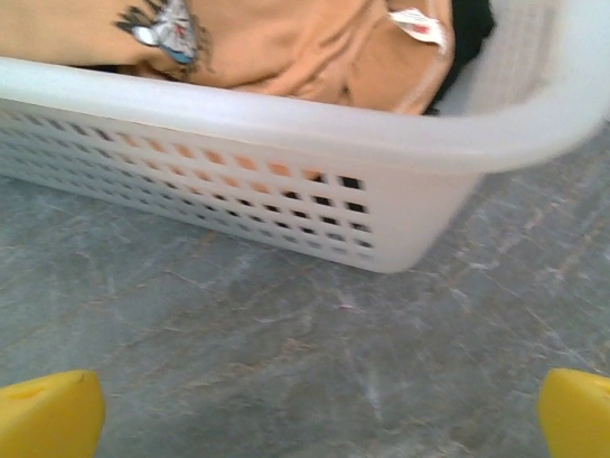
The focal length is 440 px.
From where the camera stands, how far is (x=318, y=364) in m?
0.165

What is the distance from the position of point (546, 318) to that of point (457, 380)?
0.147ft

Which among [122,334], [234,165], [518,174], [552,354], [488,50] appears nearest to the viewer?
[234,165]

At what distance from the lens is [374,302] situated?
178 mm

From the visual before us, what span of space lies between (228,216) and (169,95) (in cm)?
8.2

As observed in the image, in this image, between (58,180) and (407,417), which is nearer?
(407,417)

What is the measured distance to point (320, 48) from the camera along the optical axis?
213 millimetres

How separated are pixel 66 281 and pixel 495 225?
0.198 meters

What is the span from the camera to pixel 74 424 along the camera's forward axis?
0.086 meters

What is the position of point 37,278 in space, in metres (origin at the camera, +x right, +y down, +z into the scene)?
(-0.125, 0.023, 0.207)

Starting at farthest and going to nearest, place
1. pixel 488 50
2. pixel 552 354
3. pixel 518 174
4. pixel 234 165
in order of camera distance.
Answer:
pixel 488 50, pixel 518 174, pixel 552 354, pixel 234 165

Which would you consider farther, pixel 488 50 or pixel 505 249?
pixel 488 50

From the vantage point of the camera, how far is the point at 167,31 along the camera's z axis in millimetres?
159

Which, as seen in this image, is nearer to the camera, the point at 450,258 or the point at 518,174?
the point at 450,258

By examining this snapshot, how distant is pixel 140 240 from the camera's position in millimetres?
214

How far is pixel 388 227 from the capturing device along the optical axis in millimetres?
138

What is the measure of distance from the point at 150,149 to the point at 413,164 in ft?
0.302

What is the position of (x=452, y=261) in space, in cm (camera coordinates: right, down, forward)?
(6.4, 1.4, 18.6)

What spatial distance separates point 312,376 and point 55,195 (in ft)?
0.577

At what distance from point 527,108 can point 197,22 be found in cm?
14.4

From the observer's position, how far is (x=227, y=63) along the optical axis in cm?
18.7

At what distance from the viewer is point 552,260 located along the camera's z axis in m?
0.181

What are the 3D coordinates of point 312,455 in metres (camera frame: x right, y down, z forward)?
(0.003, 0.075, 0.145)
